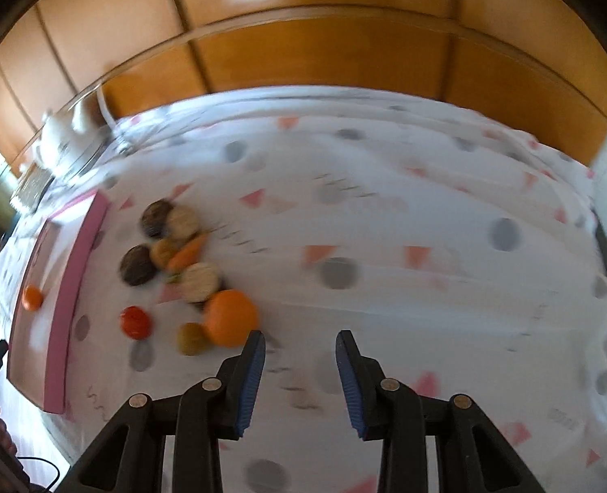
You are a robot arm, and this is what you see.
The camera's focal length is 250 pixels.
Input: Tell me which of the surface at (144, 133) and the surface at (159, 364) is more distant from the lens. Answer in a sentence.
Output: The surface at (144, 133) is more distant.
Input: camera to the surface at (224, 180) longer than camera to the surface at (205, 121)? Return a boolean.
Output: false
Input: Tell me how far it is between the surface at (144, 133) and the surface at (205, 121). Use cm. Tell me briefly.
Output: About 17.3 cm, straight-line.
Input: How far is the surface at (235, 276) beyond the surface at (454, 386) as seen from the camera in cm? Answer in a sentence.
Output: That's about 6.8 cm.
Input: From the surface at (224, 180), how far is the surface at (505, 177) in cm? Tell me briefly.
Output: Close to 34.0 cm.
